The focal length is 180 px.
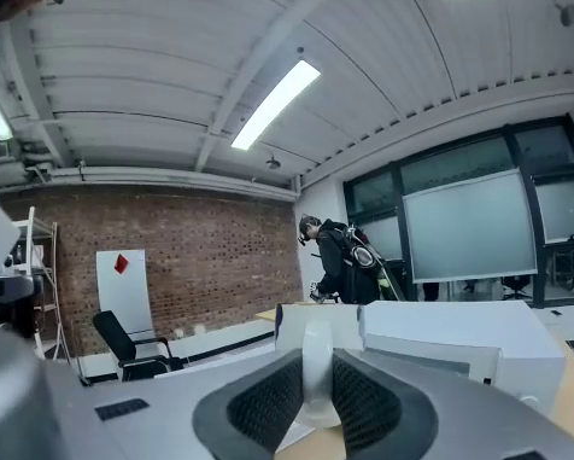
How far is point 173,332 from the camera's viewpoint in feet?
7.199

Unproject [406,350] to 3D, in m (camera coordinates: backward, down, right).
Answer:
(-0.232, 0.208, 0.205)

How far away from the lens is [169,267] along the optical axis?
7.928ft

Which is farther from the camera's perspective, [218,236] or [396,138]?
[218,236]

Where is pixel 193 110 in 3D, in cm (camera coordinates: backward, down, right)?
(-185.8, -134.2, -106.5)

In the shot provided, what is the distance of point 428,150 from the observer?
2.111 metres

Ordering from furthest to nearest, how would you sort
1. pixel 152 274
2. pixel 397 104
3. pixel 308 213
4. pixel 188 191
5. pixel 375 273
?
pixel 308 213 → pixel 188 191 → pixel 152 274 → pixel 397 104 → pixel 375 273

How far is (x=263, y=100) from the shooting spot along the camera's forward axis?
1.472m

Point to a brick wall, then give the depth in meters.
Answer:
(216,269), 2.787 meters

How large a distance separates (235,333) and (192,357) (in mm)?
762

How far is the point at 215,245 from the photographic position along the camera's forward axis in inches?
112.93

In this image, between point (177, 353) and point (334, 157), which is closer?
point (177, 353)

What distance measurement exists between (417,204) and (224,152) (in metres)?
2.940

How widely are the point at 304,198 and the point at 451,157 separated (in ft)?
8.683

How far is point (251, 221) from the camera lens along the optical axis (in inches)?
131.21

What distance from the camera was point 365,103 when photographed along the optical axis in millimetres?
1848

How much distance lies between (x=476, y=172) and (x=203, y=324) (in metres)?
4.417

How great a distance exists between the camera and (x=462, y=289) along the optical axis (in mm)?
1652
